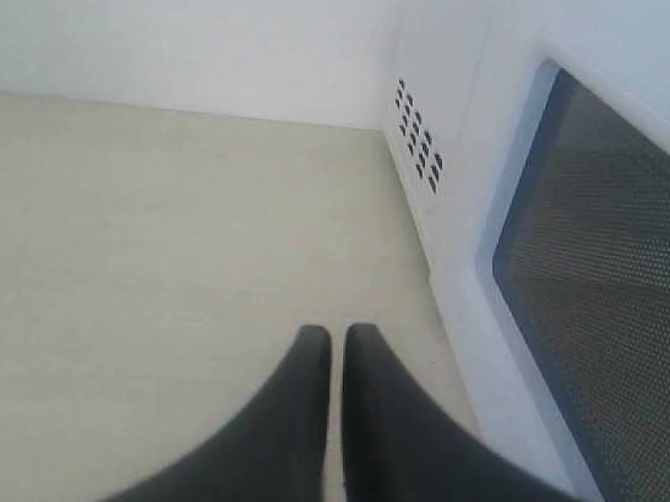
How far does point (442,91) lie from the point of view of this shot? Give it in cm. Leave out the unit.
43.8
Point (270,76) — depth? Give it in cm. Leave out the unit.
62.4
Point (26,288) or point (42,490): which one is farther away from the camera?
point (26,288)
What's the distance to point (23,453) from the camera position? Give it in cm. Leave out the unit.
31.0
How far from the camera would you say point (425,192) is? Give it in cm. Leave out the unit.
47.8
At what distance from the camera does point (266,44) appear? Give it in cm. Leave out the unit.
60.2
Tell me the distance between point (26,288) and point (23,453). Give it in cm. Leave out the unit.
13.3
